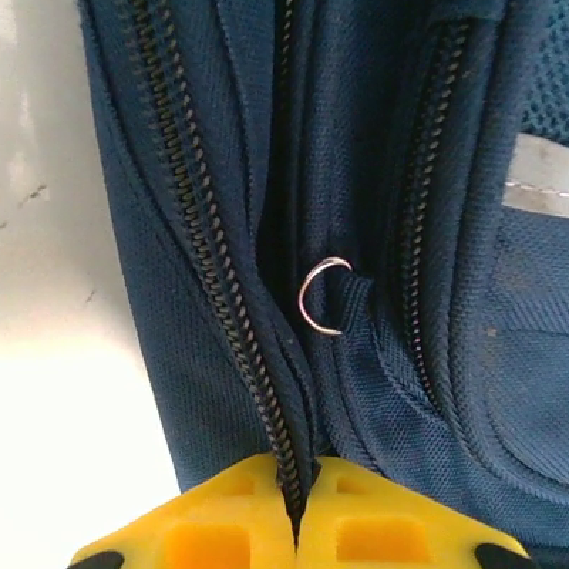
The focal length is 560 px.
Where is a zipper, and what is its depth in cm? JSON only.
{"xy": [423, 151], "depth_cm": 8.9}
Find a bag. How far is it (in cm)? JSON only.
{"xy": [492, 124], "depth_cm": 8.4}
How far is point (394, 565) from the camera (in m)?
0.06
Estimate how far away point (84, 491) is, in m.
0.12
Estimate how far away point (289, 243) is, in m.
0.10
